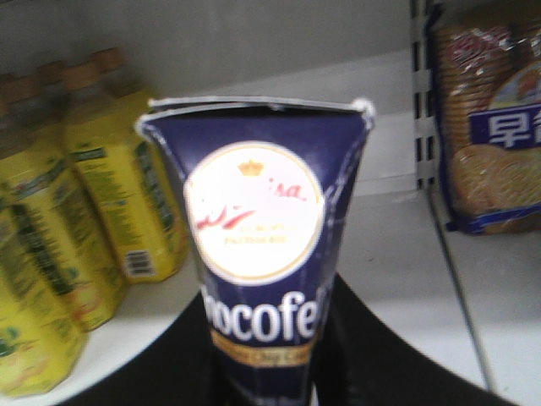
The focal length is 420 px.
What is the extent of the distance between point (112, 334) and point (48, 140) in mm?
179

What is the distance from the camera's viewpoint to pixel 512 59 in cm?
32.7

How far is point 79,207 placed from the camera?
14.51 inches

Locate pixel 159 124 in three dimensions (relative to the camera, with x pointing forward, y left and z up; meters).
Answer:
(0.077, 0.020, 0.012)

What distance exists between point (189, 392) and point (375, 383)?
2.8cm

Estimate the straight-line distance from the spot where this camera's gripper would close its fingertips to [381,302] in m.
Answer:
0.257

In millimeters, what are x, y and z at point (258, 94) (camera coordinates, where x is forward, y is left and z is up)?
(447, 12, 101)

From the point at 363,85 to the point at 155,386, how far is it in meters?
0.404

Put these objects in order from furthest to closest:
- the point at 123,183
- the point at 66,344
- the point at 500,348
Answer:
1. the point at 123,183
2. the point at 66,344
3. the point at 500,348

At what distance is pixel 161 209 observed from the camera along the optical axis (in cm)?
40.0

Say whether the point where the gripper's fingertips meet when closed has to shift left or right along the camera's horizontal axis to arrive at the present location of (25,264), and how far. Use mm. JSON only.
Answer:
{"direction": "left", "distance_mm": 180}

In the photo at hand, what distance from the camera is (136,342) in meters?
0.369

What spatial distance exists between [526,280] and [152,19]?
41.7cm

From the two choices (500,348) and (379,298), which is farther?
(379,298)

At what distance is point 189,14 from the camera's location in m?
0.423

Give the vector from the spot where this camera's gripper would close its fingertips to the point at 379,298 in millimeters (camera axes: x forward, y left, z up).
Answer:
(235, -93, -63)

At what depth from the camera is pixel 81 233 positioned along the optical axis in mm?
365

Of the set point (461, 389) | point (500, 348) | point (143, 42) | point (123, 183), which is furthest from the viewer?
point (143, 42)

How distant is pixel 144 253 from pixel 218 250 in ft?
1.158

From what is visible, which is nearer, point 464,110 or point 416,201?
point 464,110

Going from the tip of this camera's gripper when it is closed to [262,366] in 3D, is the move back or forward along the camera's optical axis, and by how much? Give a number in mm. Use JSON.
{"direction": "back", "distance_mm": 45}

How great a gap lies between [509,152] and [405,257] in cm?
12.7

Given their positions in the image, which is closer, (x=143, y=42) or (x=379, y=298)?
(x=379, y=298)

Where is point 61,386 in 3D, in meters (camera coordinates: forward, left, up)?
(0.334, 0.165, -0.158)

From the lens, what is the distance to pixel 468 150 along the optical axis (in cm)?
35.3

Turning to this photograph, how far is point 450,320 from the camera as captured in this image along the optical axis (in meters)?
0.319

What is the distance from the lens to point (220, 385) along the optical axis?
72mm
